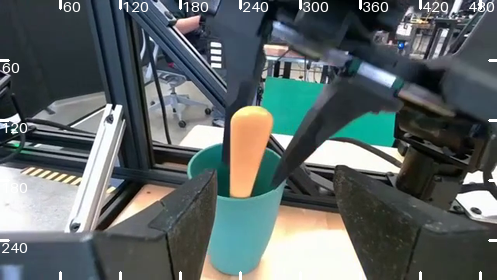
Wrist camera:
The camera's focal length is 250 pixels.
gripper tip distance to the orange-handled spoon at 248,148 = 29 mm.
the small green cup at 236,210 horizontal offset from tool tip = 18 mm to the left.
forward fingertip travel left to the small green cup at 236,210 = 52 mm.
